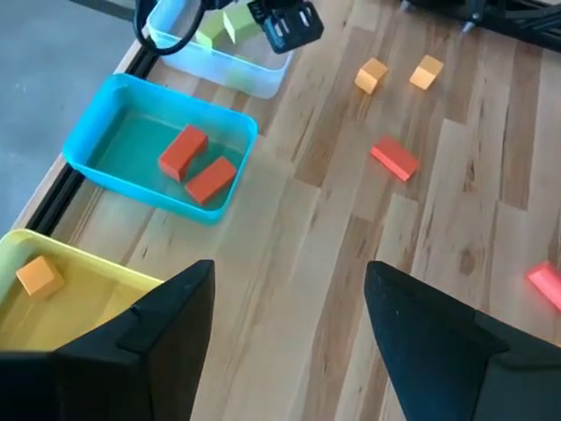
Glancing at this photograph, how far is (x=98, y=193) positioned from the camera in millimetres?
441

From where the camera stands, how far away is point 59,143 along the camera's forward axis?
136.7 cm

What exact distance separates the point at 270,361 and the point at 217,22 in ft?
1.472

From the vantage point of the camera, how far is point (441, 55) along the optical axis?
1.952 ft

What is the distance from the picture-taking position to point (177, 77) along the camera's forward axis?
1.693 ft

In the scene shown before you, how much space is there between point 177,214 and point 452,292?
1.111 feet

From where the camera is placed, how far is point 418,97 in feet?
1.832

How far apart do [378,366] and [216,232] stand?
0.232 metres

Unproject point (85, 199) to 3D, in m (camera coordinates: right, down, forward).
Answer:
(-0.230, -0.013, 0.435)

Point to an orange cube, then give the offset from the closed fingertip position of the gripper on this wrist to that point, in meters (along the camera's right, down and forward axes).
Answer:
(37, 277), offset (-0.250, 0.048, 0.258)

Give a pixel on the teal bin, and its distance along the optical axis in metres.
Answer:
[108,129], 0.457 metres

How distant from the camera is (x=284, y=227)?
45.7 cm

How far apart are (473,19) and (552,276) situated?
1.341ft

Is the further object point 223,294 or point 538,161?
point 538,161

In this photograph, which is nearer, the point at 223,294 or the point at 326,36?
the point at 223,294

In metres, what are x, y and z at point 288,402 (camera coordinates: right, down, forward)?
(0.007, 0.197, 0.385)

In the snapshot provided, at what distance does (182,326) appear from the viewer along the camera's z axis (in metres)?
0.072

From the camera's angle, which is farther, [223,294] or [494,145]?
[494,145]

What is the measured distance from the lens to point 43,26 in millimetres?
1576
